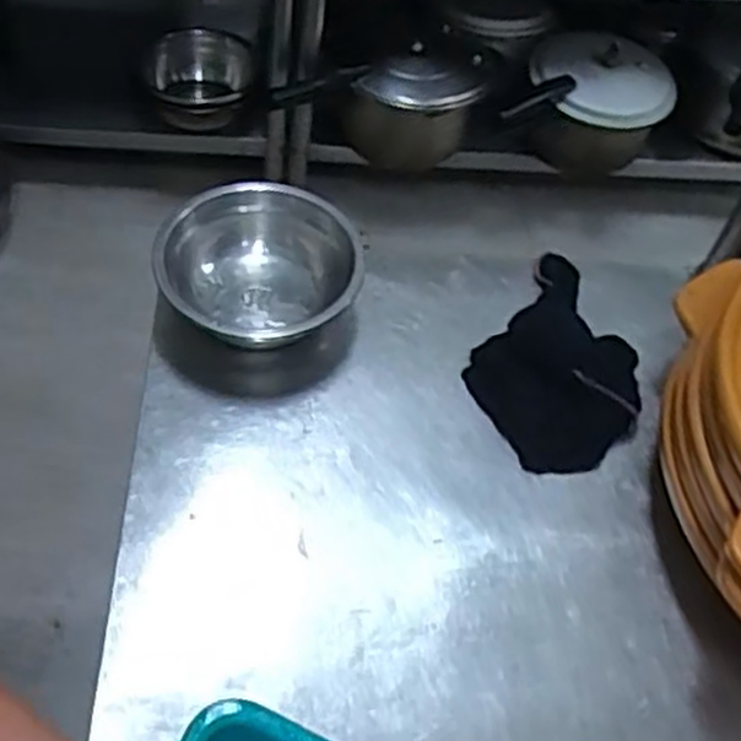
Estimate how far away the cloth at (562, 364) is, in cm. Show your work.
Edge pixels: (534, 270), (639, 417)
Physical size ~ 14.9 cm
Size in the image = sqrt((639 - 534)**2 + (417 - 270)**2) = 181 px
Focal length ~ 900 px
Distance = focal length * physical size / size in the image = 900 * 14.9 / 181 = 74.1 cm
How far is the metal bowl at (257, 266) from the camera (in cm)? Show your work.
Edge pixels: (152, 266), (363, 266)
Physical size ~ 18.2 cm
Size in the image = 363 - 152 = 211 px
Distance = focal length * physical size / size in the image = 900 * 18.2 / 211 = 77.6 cm
